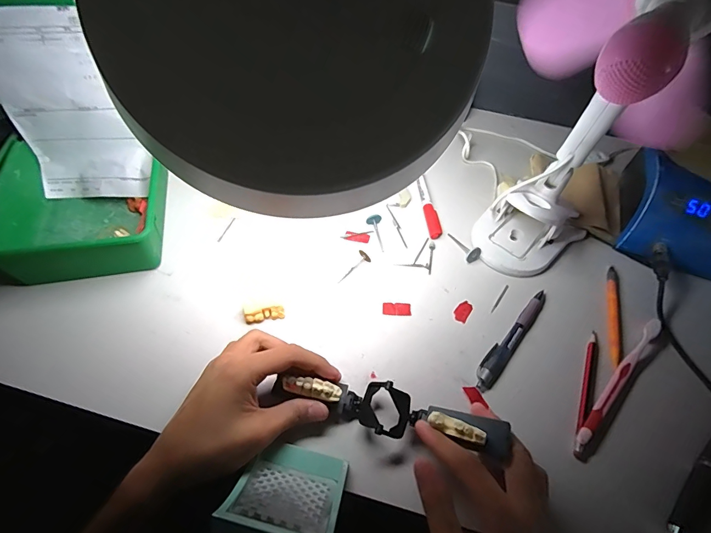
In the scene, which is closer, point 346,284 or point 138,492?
point 138,492

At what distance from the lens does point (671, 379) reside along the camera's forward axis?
38.2cm

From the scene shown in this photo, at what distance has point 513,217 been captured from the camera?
0.479 metres

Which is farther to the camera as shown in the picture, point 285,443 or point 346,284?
point 346,284

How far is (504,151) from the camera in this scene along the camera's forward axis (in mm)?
570

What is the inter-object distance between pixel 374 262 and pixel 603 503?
0.292 m

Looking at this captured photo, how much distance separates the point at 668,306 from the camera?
43.6cm

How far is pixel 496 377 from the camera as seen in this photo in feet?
1.232

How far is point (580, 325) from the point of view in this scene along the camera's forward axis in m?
0.412

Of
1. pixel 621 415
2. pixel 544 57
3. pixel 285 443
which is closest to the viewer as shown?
pixel 285 443

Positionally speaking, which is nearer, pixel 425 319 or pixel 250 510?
pixel 250 510

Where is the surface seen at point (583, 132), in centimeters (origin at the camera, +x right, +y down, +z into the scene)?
(21.6, -12.7, 36.9)

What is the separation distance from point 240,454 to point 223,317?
14.4 cm

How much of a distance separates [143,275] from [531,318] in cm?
41.4

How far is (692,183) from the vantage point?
1.431ft

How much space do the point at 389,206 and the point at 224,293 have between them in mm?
226

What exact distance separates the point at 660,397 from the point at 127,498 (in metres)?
0.462

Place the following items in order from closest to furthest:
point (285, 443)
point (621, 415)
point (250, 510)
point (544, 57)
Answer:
point (250, 510)
point (285, 443)
point (621, 415)
point (544, 57)

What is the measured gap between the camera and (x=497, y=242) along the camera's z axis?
0.456 metres

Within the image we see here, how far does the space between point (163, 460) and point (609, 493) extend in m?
0.350

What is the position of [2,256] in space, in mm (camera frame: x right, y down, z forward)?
(-317, -9, 350)

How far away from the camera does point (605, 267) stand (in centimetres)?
46.0

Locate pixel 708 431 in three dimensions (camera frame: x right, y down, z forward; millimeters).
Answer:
(317, 148, 350)
